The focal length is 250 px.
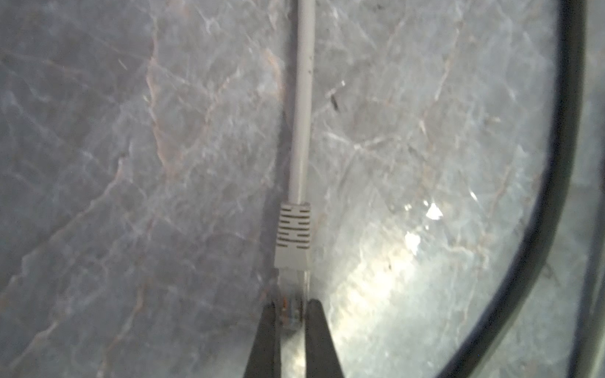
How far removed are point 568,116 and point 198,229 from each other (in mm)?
153

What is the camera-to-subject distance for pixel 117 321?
9.3 cm

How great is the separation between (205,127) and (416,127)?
8.2cm

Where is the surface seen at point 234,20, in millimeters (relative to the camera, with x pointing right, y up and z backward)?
(-25, 58, -87)

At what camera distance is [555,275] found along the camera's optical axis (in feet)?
0.379

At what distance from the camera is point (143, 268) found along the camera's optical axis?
0.303ft

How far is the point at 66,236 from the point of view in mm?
87

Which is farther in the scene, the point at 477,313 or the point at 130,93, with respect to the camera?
the point at 477,313

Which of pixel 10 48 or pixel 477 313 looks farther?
pixel 477 313

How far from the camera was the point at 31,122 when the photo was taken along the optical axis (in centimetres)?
8.2

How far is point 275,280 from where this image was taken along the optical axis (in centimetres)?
10.0

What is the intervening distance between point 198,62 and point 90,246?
76 millimetres

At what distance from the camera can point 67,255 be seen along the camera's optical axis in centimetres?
8.8

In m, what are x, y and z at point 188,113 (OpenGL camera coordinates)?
(-0.042, 0.026, -0.088)

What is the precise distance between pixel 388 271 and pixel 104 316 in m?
0.112

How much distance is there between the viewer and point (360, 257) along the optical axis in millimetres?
103
